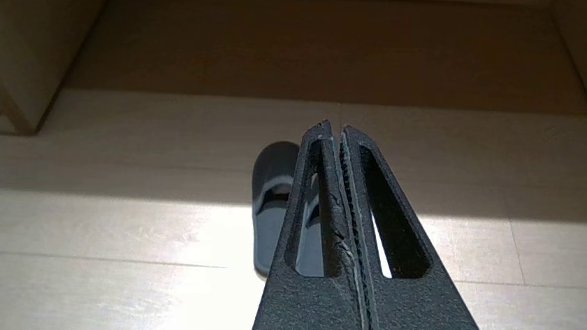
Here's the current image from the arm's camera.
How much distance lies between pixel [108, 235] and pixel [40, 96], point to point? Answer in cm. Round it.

34

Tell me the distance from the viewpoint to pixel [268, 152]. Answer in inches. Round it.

34

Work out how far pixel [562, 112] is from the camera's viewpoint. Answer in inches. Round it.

37

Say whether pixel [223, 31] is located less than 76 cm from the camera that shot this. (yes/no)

No

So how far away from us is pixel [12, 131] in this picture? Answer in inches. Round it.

36

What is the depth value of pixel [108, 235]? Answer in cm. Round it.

79

